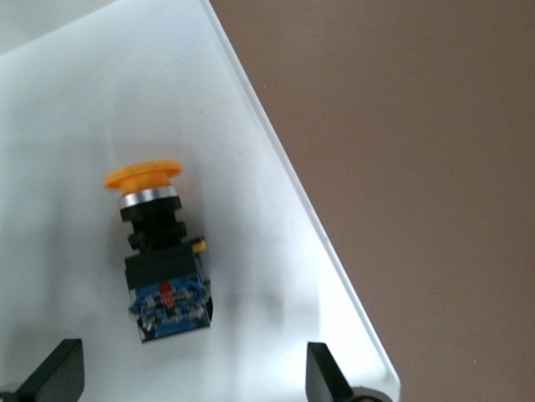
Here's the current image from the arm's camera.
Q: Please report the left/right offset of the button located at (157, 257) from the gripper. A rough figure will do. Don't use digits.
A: left: twenty-two millimetres
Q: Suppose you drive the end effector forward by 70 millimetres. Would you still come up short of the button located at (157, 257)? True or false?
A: false
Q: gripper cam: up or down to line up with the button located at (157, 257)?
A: up
